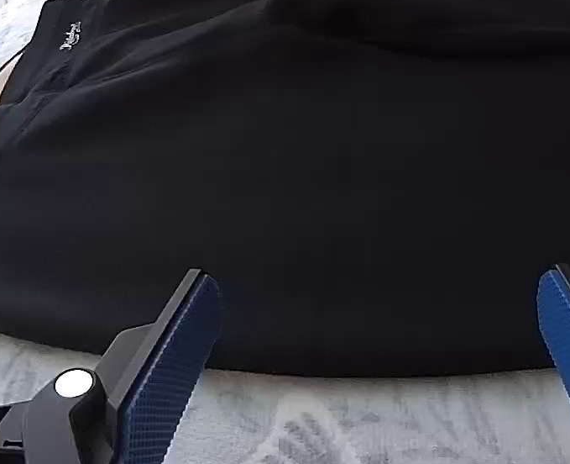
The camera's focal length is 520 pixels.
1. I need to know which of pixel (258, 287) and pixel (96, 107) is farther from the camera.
pixel (96, 107)
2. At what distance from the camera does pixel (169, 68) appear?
approximately 26.4 cm
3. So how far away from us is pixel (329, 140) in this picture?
approximately 22.7 cm
